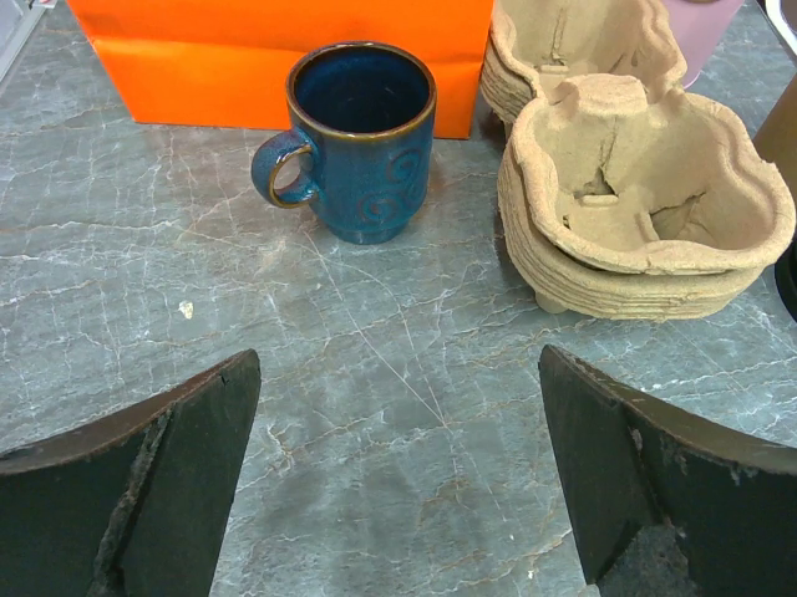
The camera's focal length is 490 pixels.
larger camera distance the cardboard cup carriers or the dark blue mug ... The cardboard cup carriers
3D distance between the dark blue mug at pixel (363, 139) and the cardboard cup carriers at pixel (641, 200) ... 14.3 centimetres
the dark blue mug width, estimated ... 6.8 centimetres
